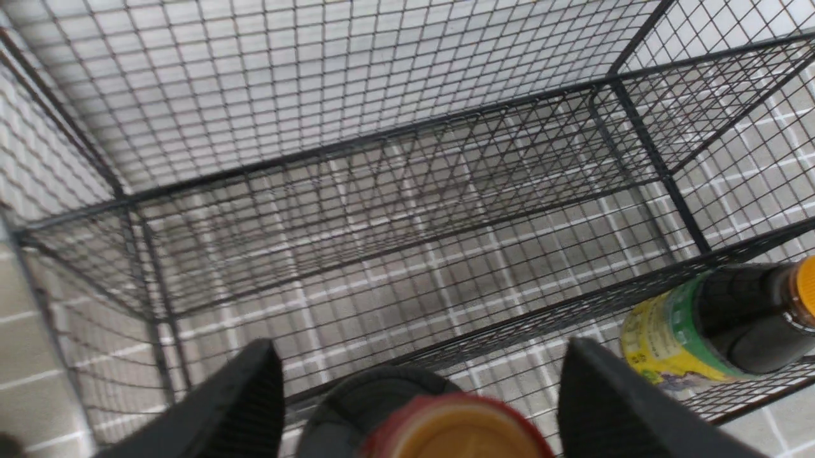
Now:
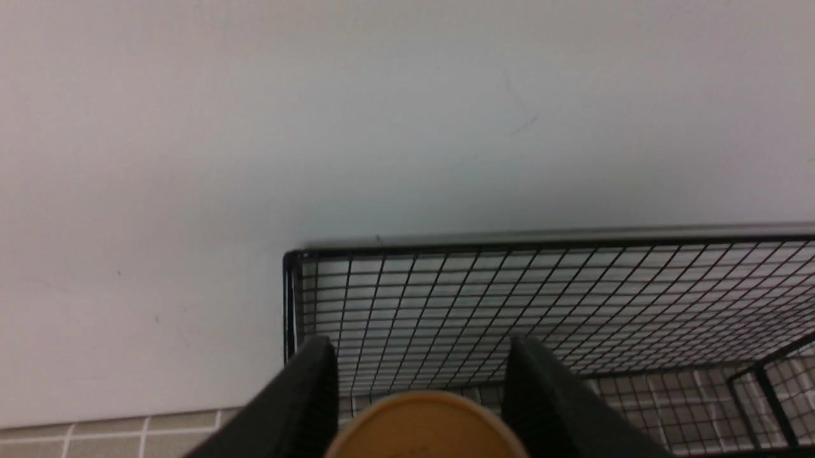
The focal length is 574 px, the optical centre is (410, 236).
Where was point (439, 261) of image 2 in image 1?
out of view
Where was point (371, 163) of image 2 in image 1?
out of view
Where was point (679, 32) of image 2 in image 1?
out of view
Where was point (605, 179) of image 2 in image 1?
out of view
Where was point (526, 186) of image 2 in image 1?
out of view
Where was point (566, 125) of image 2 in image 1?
out of view
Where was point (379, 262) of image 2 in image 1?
out of view
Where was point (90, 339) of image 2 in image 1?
out of view
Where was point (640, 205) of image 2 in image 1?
out of view
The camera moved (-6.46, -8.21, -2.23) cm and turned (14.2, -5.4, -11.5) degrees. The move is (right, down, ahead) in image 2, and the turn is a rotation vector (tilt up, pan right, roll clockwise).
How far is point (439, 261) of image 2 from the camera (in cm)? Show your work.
Match in image 1: out of view, so can't triangulate
Depth by eye ≈ 25.0 cm
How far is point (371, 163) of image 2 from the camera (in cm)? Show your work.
Match in image 1: out of view, so can't triangulate
Depth by eye ≈ 18.6 cm
